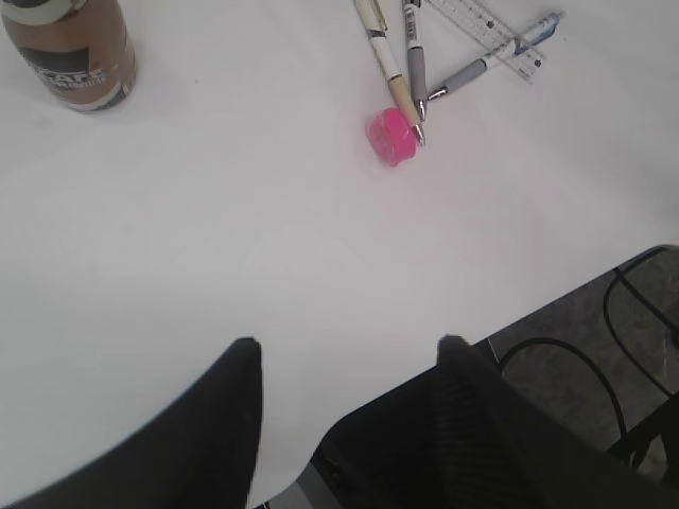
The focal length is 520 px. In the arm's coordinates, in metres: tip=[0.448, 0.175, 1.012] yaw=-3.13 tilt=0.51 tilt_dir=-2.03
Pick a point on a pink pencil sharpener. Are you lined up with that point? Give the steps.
Pink pencil sharpener: at (392, 136)
Where the gripper would land: (256, 309)
Offset right in the image ≈ 0.086 m
Offset up in the image ≈ 0.121 m
Image right, in the arm's axes = (cos(yaw), sin(yaw)) = (cos(-3.13), sin(-3.13)) = (-1.000, -0.012)
Image up, in the arm's axes = (-sin(yaw), cos(yaw)) = (0.012, -1.000)
Move = offset right × image right + offset up × image up = 0.086 × (-1.000, -0.012) + 0.121 × (0.012, -1.000) = (-0.085, -0.122) m
Target = tip + move = (0.448, 0.175) + (-0.085, -0.122) = (0.363, 0.053) m
Distance to move = √((-0.085)² + (-0.122)²) = 0.149 m
Lined up (within 0.02 m)? 0.149 ≥ 0.02, so no
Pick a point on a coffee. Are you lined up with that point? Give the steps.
Coffee: at (68, 49)
Where the gripper would land: (256, 309)
Offset right in the image ≈ -0.103 m
Offset up in the image ≈ 0.134 m
Image right, in the arm's axes = (cos(yaw), sin(yaw)) = (cos(-3.13), sin(-3.13)) = (-1.000, -0.012)
Image up, in the arm's axes = (-sin(yaw), cos(yaw)) = (0.012, -1.000)
Move = offset right × image right + offset up × image up = -0.103 × (-1.000, -0.012) + 0.134 × (0.012, -1.000) = (0.105, -0.133) m
Target = tip + move = (0.448, 0.175) + (0.105, -0.133) = (0.553, 0.042) m
Distance to move = √(0.105² + (-0.133)²) = 0.169 m
Lined up (within 0.02 m)? 0.169 ≥ 0.02, so no
